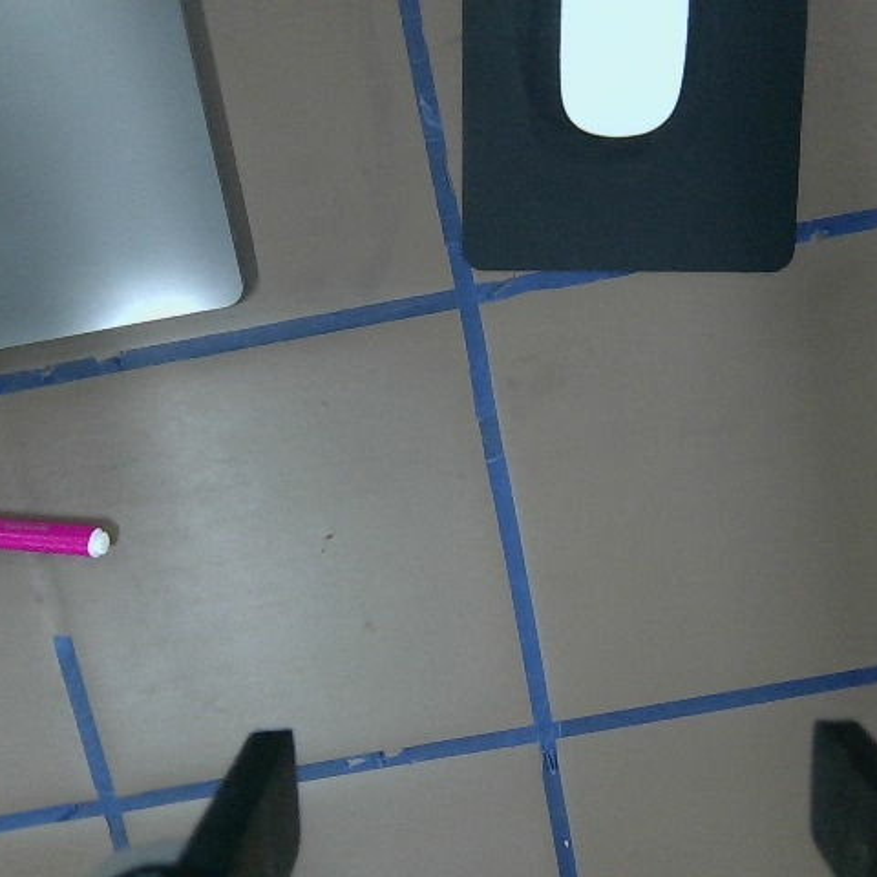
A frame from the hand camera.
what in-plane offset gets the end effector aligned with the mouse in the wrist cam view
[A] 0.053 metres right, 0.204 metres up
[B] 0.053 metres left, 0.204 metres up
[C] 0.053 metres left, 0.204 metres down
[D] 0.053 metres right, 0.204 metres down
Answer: A
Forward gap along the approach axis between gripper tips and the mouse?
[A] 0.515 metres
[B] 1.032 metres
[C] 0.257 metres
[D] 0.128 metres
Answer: C
